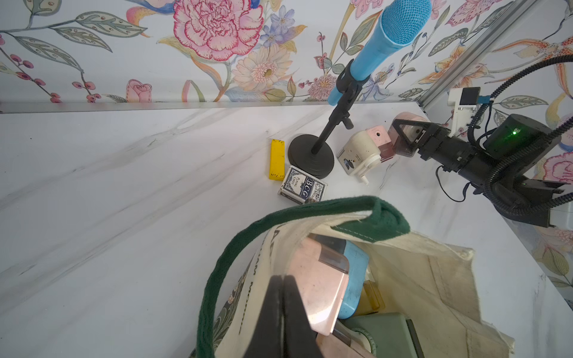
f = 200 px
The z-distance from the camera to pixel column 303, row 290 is 14 centimetres.
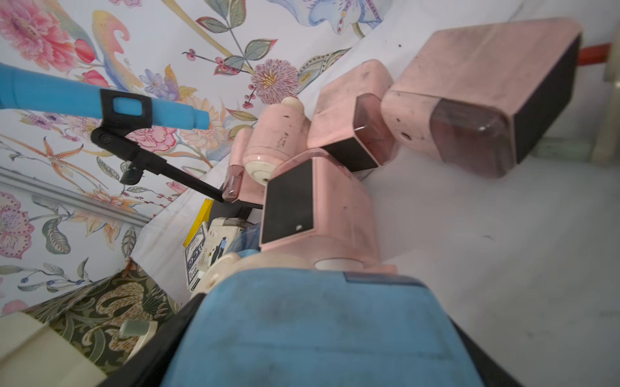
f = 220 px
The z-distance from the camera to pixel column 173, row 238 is 47 centimetres.
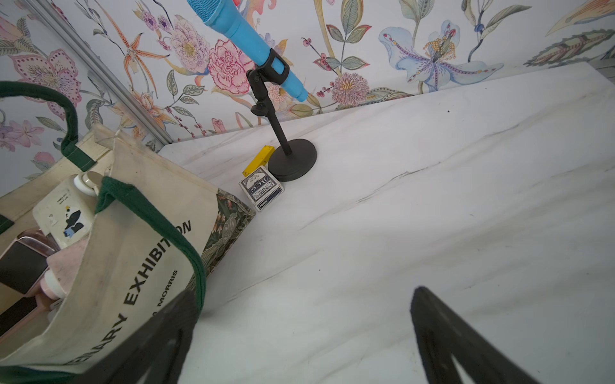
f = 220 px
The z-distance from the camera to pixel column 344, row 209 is 35 centimetres.
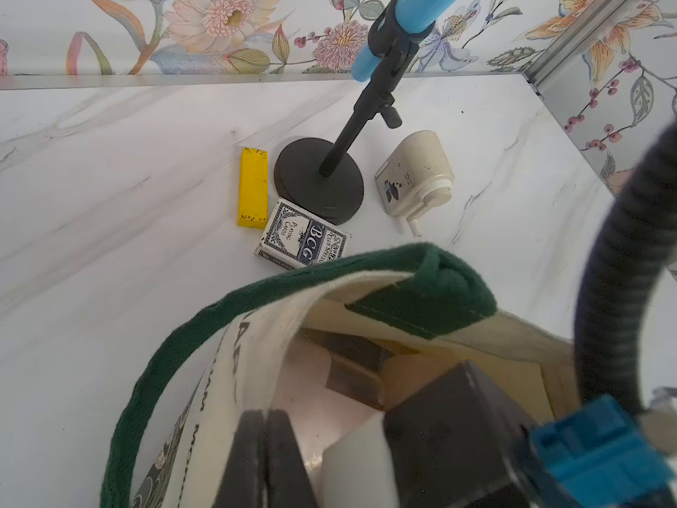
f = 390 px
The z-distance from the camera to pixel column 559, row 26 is 74 centimetres.
